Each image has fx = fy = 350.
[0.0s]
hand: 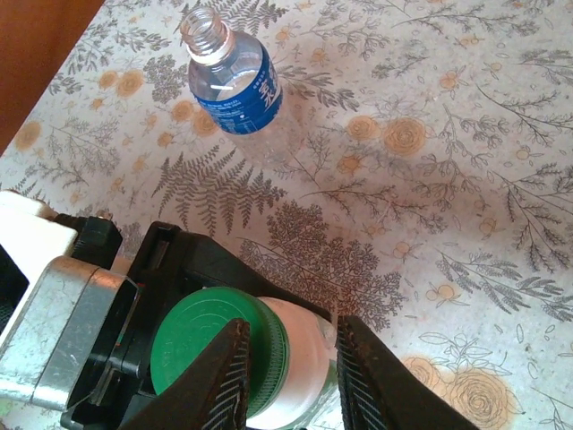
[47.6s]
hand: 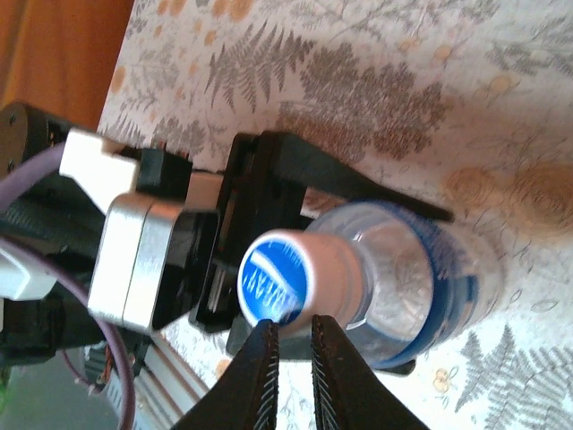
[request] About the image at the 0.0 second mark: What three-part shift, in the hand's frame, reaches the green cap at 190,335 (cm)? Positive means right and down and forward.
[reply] [-3.1, 0.6, 0.5]
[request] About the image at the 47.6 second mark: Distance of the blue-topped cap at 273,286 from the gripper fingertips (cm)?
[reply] 1.5
